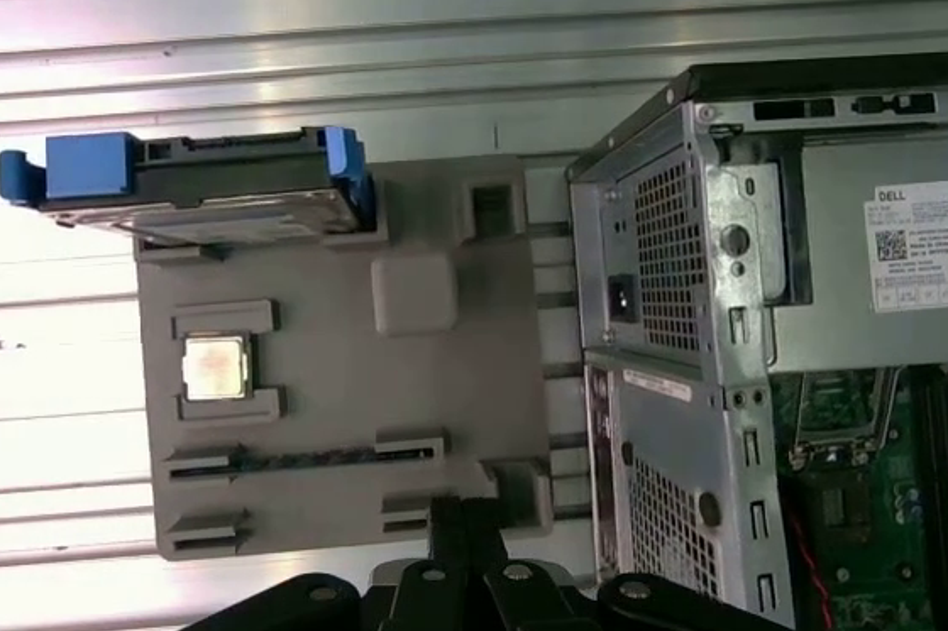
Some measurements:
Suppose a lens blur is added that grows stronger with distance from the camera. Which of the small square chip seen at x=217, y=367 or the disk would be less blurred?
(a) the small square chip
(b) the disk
b
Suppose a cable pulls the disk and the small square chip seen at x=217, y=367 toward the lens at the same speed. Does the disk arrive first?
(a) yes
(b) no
a
